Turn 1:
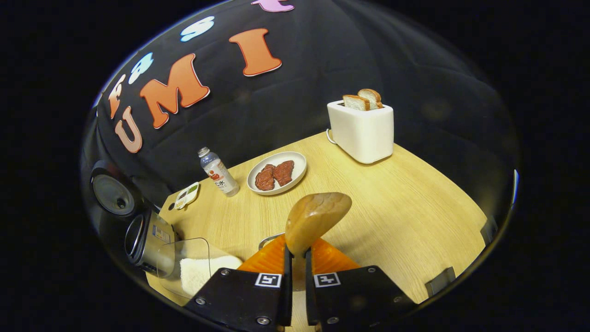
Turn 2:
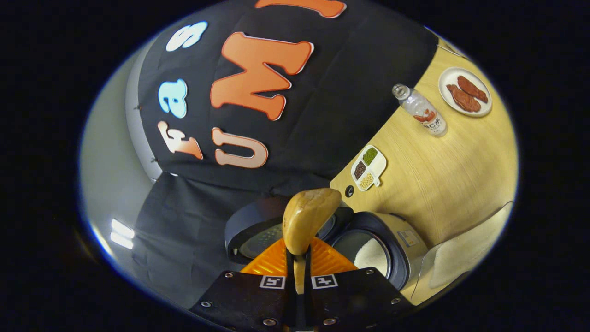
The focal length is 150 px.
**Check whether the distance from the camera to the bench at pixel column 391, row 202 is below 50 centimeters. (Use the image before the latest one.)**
Yes.

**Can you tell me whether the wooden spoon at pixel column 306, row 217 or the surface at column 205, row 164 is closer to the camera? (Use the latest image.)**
The closer one is the wooden spoon at pixel column 306, row 217.

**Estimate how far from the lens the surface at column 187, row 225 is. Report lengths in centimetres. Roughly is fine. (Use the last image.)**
I'd estimate 75 centimeters.

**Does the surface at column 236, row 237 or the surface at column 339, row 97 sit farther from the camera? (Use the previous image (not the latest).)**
Looks like the surface at column 339, row 97.

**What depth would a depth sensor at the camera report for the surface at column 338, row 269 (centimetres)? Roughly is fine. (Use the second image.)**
I'd estimate 8 centimeters.

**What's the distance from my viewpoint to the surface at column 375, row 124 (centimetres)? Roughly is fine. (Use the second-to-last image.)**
Depth: 29 centimeters.

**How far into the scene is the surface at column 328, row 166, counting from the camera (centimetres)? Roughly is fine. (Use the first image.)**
I'd say 42 centimeters.

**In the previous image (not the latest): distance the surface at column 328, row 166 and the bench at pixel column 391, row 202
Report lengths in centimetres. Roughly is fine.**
About 22 centimeters, straight-line.

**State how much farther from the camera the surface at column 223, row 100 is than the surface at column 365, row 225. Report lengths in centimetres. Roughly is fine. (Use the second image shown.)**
23 centimeters more distance.

